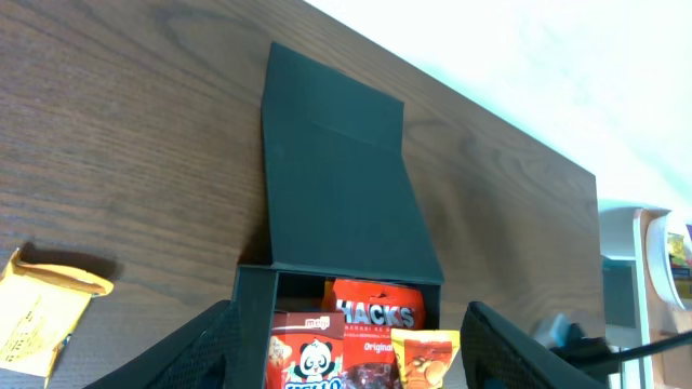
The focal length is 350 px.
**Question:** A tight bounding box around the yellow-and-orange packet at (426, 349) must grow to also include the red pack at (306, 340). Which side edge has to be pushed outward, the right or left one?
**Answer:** Left.

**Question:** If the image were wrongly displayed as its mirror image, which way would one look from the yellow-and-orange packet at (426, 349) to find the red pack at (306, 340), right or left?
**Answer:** Right.

